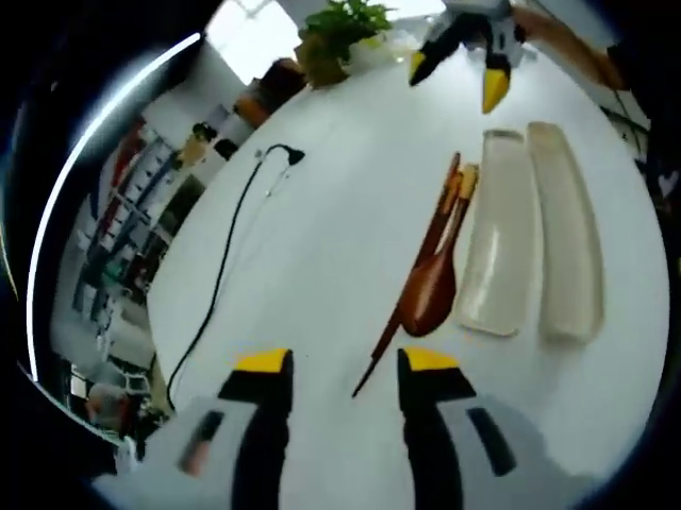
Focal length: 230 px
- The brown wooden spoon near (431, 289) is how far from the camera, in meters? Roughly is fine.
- Approximately 0.15 m.
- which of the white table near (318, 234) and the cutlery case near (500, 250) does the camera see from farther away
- The white table is more distant.
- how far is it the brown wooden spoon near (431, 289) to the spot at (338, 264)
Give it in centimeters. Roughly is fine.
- 10 cm or so.
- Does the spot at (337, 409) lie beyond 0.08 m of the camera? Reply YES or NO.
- YES
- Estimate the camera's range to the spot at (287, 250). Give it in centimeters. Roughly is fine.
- Somewhere near 28 cm.
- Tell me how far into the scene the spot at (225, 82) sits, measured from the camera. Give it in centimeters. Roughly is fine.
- It's roughly 284 cm from the lens.
